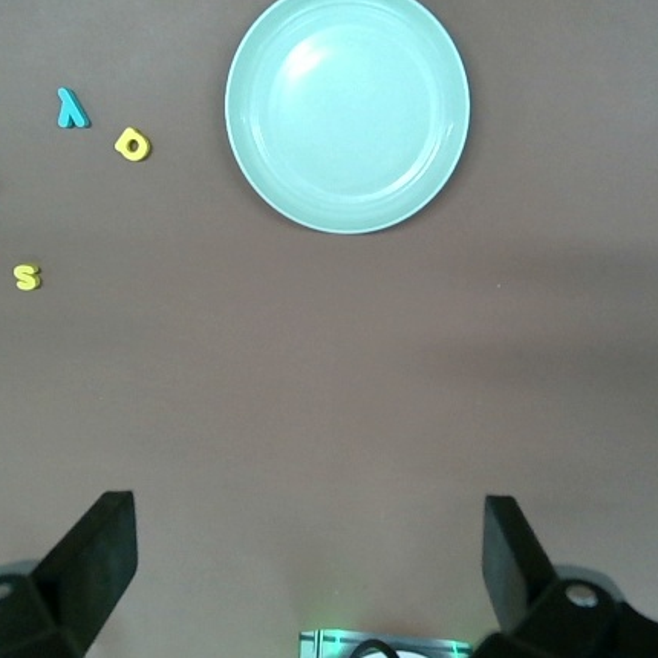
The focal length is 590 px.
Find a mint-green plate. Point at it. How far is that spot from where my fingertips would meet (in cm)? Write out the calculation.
Where the fingertips would meet: at (315, 508), depth ≈ 16.4 cm
Mint-green plate: at (348, 91), depth ≈ 49.5 cm
Forward = object depth - fingertip depth = 49.5 - 16.4 = 33.1 cm
Right of the fingertips ≈ 0.6 cm
Down from the fingertips ≈ -22.9 cm
Total distance = √(forward² + right² + down²) = √(33.1² + 0.6² + (-22.9)²) = 40.3 cm
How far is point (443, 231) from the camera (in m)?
0.53
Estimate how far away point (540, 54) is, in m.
0.48
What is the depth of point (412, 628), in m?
0.67
